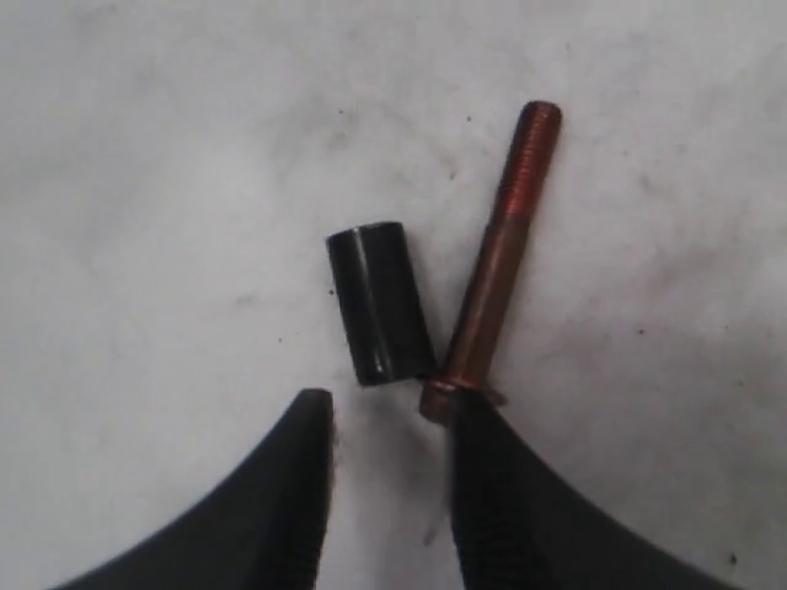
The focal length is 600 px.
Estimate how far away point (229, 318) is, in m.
0.146
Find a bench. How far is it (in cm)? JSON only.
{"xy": [148, 149], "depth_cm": 15.1}
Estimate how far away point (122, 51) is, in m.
0.153
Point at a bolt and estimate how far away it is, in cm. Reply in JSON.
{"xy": [496, 264], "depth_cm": 12.8}
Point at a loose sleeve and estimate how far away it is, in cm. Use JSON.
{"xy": [383, 301], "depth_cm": 12.6}
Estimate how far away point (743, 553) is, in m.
0.127
